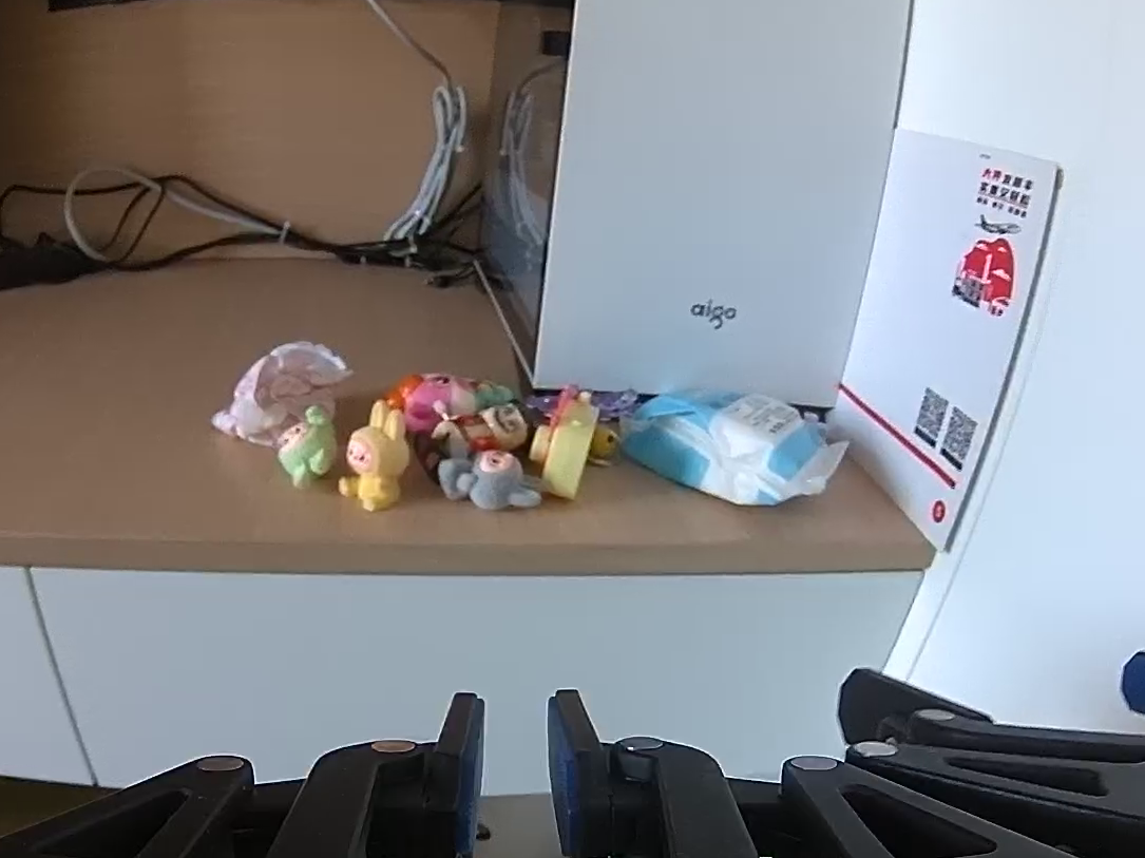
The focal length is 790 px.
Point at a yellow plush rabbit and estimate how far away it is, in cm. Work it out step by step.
Pixel: (380, 453)
Endpoints: (363, 506), (391, 410)
Apparent span = √((391 − 363)² + (506 − 410)²) = 100 px
Real span ≈ 4.5 cm
Distance from the camera = focal length × real span ÷ apparent span = 790 × 4.5 ÷ 100 = 35.5 cm
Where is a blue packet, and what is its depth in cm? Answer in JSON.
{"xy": [744, 447], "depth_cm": 34.9}
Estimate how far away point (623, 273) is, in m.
0.40
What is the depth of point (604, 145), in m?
0.36
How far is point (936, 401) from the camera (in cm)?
35.3
